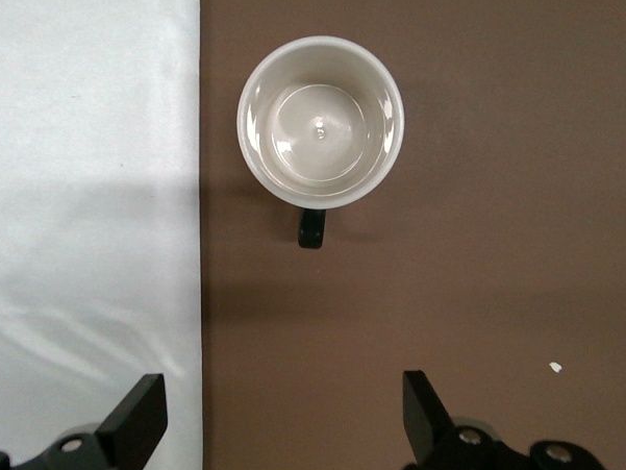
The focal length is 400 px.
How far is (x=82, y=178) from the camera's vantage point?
32.0 cm

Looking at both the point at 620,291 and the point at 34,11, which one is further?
the point at 620,291

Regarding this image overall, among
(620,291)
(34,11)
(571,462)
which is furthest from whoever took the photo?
(620,291)

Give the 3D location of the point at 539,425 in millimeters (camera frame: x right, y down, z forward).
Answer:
(199, 168, 355)

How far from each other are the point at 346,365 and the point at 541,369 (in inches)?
6.58

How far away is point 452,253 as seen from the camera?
327 mm

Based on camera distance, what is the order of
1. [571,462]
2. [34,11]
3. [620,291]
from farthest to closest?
[620,291] → [34,11] → [571,462]

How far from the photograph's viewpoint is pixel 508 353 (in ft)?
1.12

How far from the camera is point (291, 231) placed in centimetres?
32.7

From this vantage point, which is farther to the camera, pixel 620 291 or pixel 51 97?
pixel 620 291

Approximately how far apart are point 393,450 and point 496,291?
0.558 ft

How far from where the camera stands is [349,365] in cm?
34.8

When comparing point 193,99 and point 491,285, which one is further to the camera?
point 491,285

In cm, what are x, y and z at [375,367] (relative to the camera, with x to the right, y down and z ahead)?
(5.4, 11.4, 34.7)

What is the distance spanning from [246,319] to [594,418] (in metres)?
0.32

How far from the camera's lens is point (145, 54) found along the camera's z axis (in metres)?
0.30

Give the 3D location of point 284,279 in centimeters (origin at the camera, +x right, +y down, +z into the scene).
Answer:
(-2.3, 3.7, 33.4)

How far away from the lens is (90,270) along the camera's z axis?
33.4cm

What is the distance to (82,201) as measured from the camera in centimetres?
32.4

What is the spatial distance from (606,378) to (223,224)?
35.1 cm

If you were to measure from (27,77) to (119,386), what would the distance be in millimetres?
264

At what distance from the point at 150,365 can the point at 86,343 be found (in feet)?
0.19

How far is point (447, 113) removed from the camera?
0.31 meters
